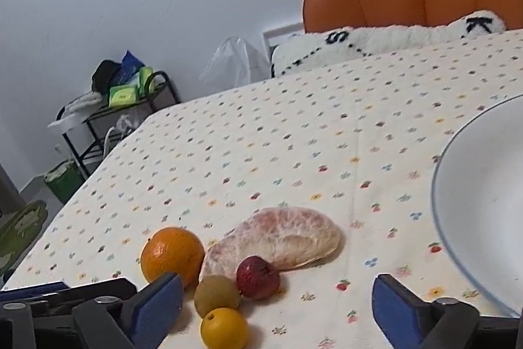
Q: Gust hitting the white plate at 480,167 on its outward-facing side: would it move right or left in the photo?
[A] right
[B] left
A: [B]
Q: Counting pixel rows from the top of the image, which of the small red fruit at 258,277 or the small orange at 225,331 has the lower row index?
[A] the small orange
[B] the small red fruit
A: [B]
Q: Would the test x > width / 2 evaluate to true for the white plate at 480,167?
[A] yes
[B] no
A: [A]
